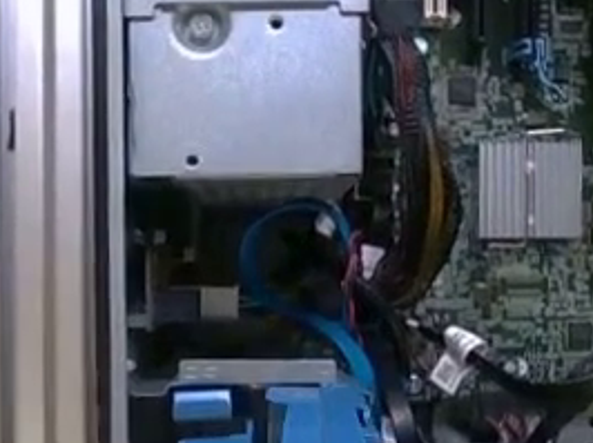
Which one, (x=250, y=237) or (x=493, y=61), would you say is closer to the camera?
(x=250, y=237)

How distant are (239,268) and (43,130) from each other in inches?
5.70

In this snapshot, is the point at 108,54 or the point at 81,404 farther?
the point at 81,404

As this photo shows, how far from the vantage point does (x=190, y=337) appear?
0.924ft

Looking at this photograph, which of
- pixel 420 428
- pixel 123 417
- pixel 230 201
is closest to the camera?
pixel 123 417

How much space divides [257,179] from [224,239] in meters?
0.078

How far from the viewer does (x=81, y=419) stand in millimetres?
394

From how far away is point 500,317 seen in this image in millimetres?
382

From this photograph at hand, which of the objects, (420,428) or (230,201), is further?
(420,428)

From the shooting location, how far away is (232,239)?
31.7 cm

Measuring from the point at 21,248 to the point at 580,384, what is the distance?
25.3 cm

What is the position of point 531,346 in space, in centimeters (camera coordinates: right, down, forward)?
(10.1, 5.4, 38.3)

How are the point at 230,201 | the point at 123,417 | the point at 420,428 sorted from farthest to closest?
the point at 420,428 → the point at 230,201 → the point at 123,417

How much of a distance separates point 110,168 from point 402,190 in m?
0.121

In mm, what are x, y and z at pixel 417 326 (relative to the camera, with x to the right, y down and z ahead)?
(43, 38, 317)

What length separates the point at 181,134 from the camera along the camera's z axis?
0.237 meters

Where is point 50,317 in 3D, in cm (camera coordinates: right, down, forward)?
(-11.3, 4.4, 39.6)

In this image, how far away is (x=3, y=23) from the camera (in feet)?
1.328

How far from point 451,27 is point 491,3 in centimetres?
2.0

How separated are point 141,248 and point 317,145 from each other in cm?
6.2

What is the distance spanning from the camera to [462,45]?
15.26 inches

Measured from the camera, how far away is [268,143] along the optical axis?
23.8cm

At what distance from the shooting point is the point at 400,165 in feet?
1.031
